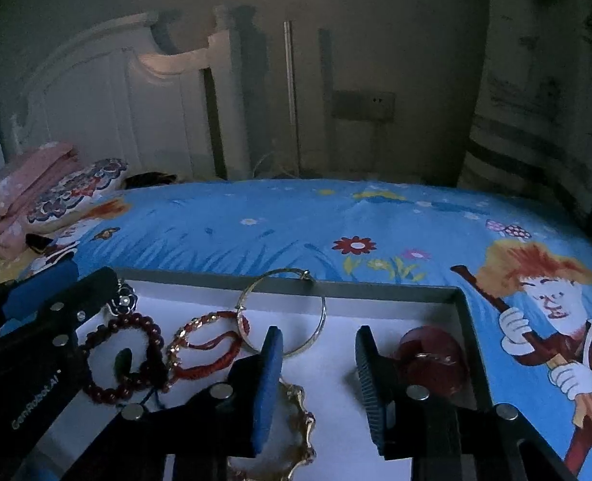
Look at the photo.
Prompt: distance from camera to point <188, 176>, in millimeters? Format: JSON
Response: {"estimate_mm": 968}

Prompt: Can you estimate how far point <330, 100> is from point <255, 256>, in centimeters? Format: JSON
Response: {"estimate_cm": 66.5}

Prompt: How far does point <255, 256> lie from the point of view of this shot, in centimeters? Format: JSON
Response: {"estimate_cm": 28.6}

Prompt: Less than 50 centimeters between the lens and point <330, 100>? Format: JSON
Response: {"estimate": false}

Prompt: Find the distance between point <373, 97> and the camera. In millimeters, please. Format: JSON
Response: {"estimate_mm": 752}

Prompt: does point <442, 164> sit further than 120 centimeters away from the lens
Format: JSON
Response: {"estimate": false}

